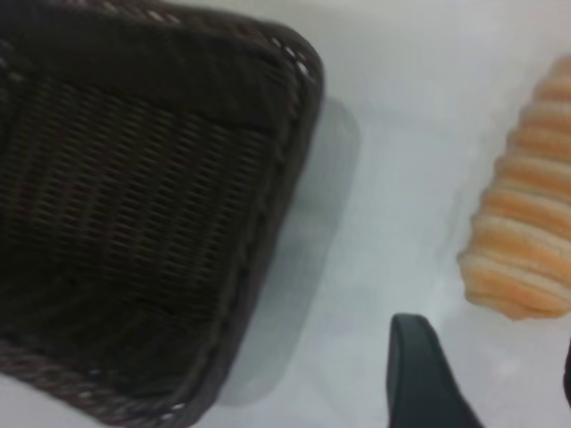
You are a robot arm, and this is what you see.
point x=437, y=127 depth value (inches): 13.4
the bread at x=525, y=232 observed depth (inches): 10.8
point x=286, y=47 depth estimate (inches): 10.4
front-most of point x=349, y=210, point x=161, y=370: point x=161, y=370
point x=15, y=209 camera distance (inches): 15.4
